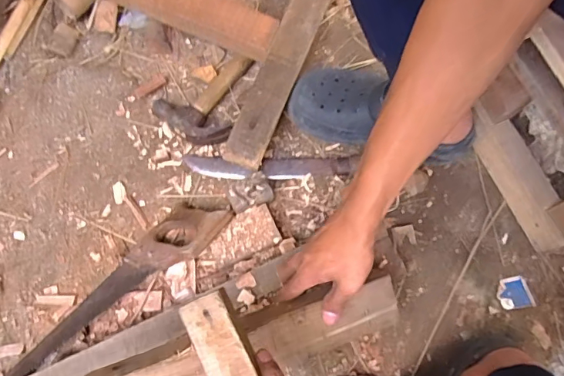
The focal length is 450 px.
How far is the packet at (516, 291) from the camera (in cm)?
63.8
